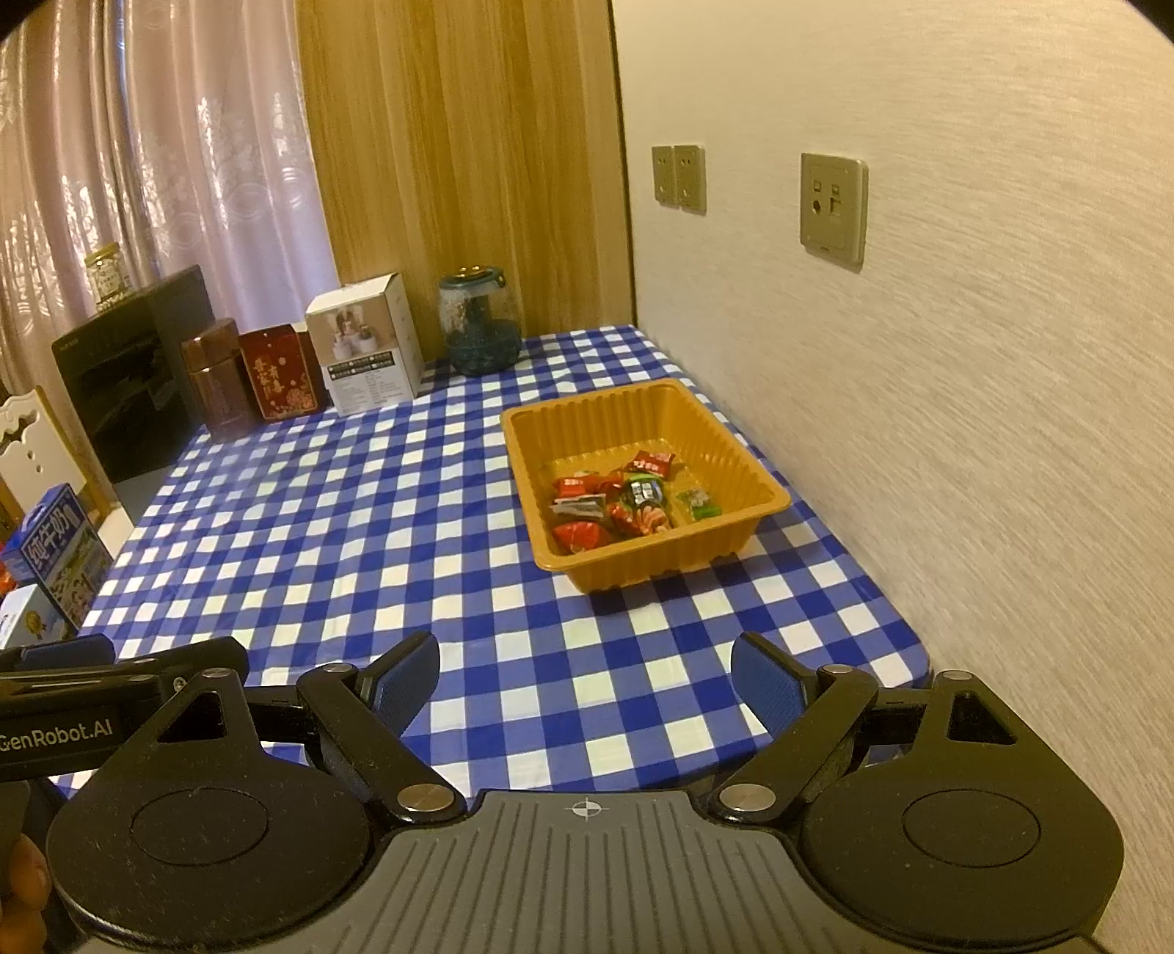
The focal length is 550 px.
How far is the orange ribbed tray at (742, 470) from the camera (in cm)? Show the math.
Physical size ≈ 21.7 cm
Edge pixels: (523, 508), (752, 454)
Size in the image = √((752 - 523)² + (508 - 454)²) = 235 px
Distance = focal length · physical size / size in the image = 550 · 21.7 / 235 = 50.8 cm
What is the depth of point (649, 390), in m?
0.632
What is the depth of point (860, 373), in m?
0.405
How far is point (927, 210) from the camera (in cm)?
27.3
